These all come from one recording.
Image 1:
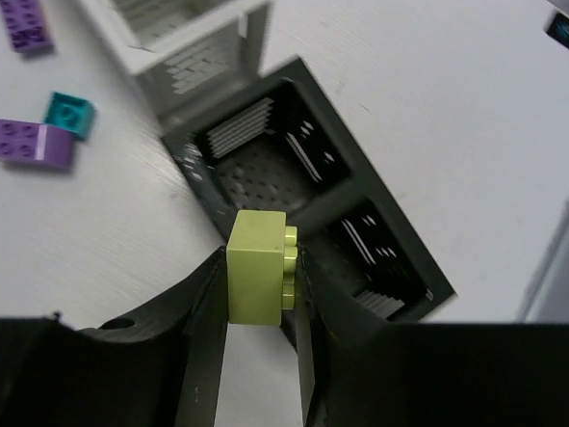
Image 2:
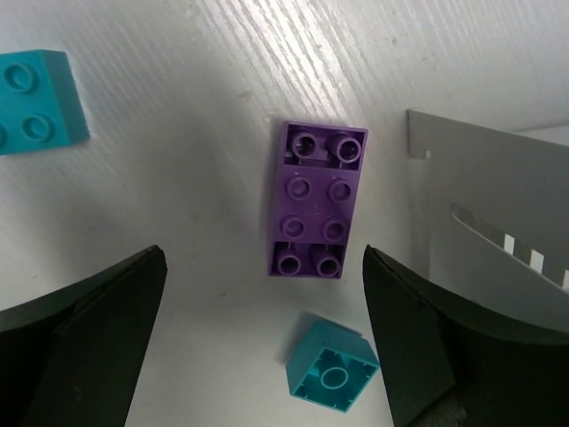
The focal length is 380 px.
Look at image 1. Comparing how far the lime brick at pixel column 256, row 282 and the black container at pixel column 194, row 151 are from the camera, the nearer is the lime brick.
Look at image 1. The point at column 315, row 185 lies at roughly 0.335 m from the camera.
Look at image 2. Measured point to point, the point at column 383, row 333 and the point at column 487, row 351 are 0.061 m apart.
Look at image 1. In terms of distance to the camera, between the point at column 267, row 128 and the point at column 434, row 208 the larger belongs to the point at column 434, row 208.
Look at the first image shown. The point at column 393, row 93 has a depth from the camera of 0.394 m.
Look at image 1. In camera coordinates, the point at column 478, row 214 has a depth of 0.395 m.
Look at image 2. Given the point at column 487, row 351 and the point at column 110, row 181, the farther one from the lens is the point at column 110, row 181.
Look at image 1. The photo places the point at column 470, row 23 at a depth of 0.414 m.
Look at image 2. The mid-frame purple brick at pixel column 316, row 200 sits 0.146 m from the camera.
